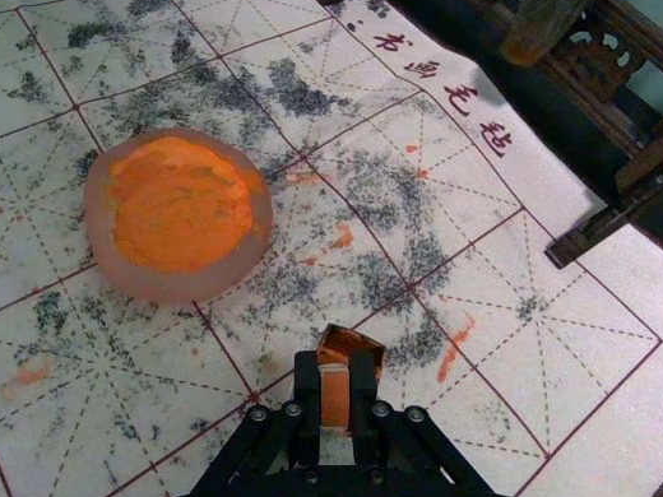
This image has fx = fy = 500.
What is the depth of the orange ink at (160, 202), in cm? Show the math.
Physical size ≈ 7.6 cm
Opposite edges: (109, 192), (252, 221)
Size in the image = sqrt((252 - 109)^2 + (221 - 192)^2) = 146 px
Distance from the camera = focal length * physical size / size in the image = 500 * 7.6 / 146 = 26.0 cm
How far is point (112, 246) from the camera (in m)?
0.24
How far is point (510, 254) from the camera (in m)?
0.29
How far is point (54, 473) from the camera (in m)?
0.20
